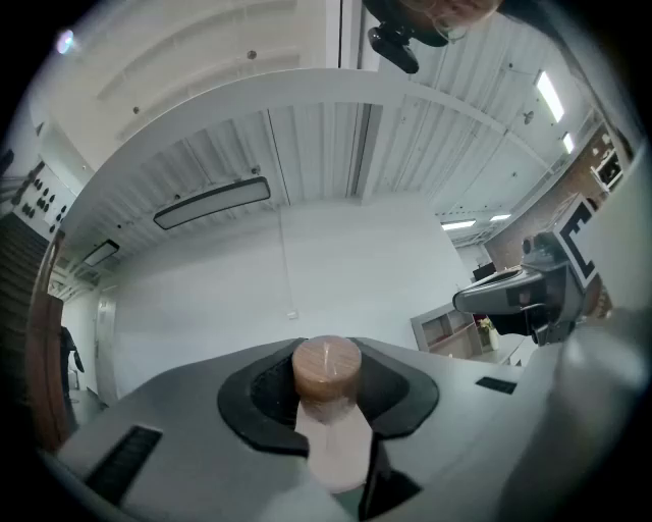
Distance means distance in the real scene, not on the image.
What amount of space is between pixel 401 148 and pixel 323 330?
1984mm

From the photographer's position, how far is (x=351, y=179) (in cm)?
163.8

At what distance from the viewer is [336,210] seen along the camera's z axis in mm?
1754

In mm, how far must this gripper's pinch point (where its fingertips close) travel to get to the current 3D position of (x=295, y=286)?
1316

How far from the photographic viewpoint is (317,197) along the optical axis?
1.777 meters

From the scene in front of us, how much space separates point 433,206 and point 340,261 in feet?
7.442

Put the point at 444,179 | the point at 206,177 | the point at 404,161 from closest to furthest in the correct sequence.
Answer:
the point at 206,177 → the point at 404,161 → the point at 444,179

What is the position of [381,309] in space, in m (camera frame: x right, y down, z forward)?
(0.493, 0.437, 1.290)

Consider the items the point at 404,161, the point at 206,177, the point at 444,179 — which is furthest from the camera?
the point at 444,179

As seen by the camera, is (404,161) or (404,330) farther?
(404,161)

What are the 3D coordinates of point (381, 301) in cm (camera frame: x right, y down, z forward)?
(50.1, 37.1, 132.1)

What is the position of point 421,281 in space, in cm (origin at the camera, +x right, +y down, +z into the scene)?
(95.4, 21.6, 139.2)

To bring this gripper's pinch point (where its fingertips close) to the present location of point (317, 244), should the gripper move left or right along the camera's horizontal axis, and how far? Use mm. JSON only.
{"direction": "left", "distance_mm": 98}

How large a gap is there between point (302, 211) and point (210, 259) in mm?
1198

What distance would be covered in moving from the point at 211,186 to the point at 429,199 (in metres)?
3.047

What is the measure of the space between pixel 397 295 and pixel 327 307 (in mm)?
663

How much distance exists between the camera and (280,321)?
1.251 m

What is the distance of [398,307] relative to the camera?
1292mm

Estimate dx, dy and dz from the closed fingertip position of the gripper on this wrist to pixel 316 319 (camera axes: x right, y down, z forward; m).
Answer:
(-0.092, 0.453, 1.150)

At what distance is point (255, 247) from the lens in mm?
1557

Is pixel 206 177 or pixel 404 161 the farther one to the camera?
pixel 404 161

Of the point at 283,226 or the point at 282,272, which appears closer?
the point at 282,272

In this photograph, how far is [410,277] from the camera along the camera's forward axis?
1411 mm

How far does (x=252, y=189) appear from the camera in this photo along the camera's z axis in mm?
1071

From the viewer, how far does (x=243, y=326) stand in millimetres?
1224

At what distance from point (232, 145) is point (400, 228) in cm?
187.4

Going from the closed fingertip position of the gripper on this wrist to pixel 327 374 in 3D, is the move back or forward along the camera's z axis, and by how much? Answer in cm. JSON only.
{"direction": "back", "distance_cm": 4.1}
